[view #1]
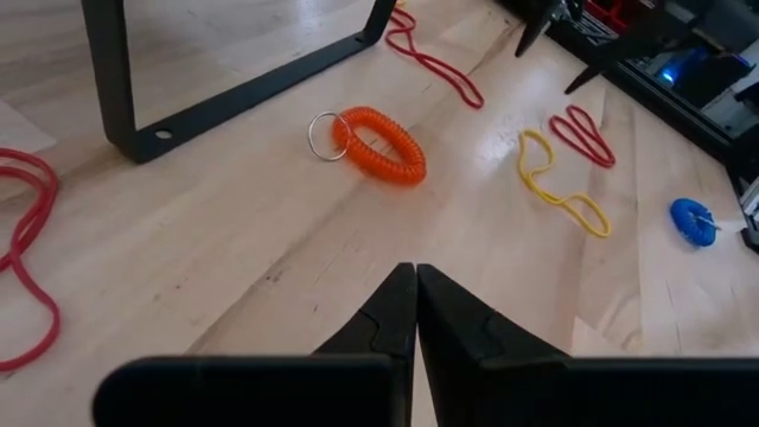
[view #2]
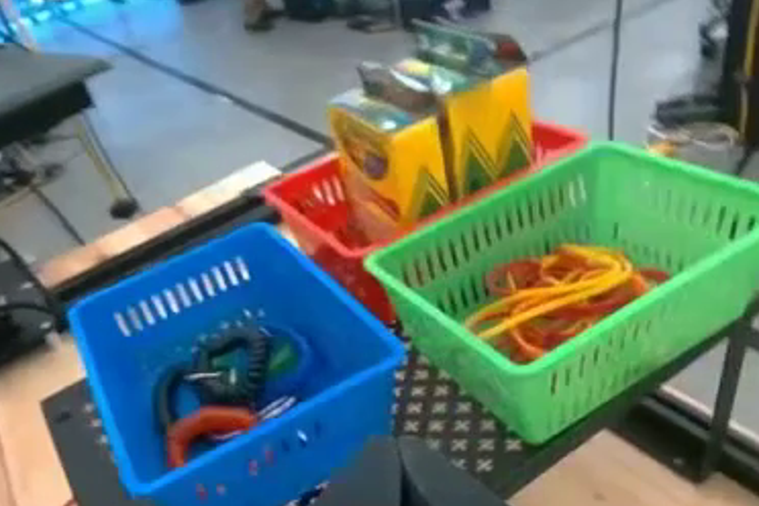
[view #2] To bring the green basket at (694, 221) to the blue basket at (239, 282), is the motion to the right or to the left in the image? Left.
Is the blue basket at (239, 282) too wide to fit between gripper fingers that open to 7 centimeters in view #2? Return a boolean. True
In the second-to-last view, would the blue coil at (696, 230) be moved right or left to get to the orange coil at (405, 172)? Left.
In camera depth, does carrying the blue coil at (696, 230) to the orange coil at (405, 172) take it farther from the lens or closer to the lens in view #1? Closer.
